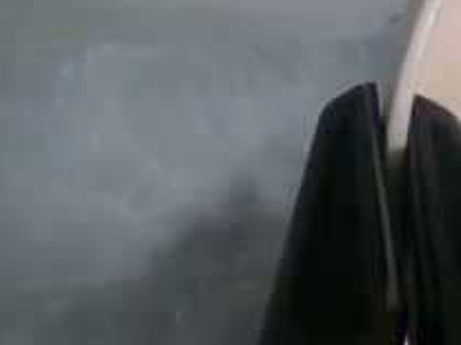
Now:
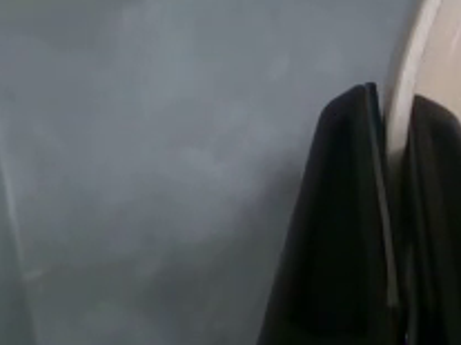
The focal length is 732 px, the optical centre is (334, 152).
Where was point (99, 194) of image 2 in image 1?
[16, 229]
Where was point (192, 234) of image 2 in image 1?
[103, 275]
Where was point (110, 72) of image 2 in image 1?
[43, 116]
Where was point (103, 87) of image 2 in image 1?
[35, 130]
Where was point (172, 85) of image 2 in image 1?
[101, 135]
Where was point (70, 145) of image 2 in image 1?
out of view
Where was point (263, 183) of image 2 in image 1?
[175, 232]
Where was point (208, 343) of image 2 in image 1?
out of view
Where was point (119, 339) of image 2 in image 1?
out of view
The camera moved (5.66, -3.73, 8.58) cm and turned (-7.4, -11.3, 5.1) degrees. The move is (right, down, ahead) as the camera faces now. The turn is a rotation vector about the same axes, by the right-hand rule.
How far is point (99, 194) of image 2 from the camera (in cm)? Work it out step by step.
Same point in image 1: (16, 229)
Lens distortion: small
With the camera's turn undone = (16, 229) rotated by (7.4, 11.3, -5.1) degrees = (181, 152)
Parallax in x = 181 − 99 = 82 px
Pixels from centre = 181 − 334 = -153 px
Depth = (focal length × move right − pixels from centre × move ahead) ÷ parallax = (732 × 5.66 − (-153) × 8.58) ÷ 82 = (4143.12 − (-1312.74)) ÷ 82 = 5455.86 ÷ 82 = 66.5 cm
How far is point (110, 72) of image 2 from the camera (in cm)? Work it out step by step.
Same point in image 1: (43, 116)
Lens distortion: small
With the camera's turn undone = (43, 116) rotated by (7.4, 11.3, -5.1) degrees = (191, 43)
Parallax in x = 191 − 110 = 81 px
Pixels from centre = 191 − 334 = -143 px
Depth = (focal length × move right − pixels from centre × move ahead) ÷ parallax = (732 × 5.66 − (-143) × 8.58) ÷ 81 = (4143.12 − (-1226.94)) ÷ 81 = 5370.06 ÷ 81 = 66.3 cm
